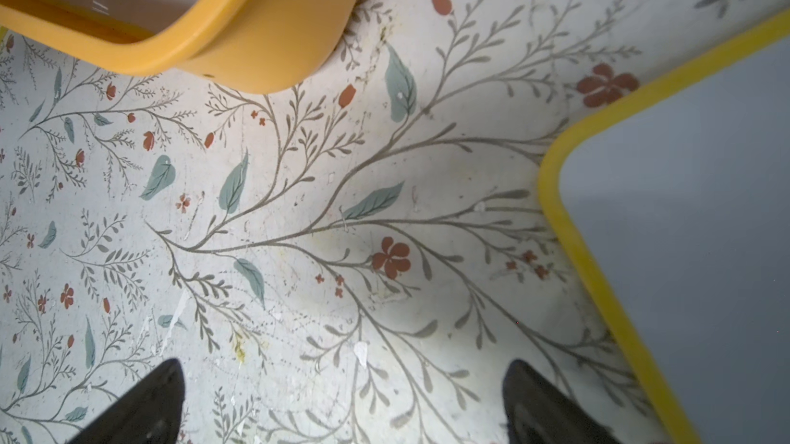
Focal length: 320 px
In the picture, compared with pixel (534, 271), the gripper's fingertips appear lower.
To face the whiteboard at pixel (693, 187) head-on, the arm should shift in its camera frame up.
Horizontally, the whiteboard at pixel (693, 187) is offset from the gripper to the right.
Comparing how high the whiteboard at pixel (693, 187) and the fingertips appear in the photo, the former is higher.
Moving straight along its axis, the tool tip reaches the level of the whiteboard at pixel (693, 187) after 0.024m.
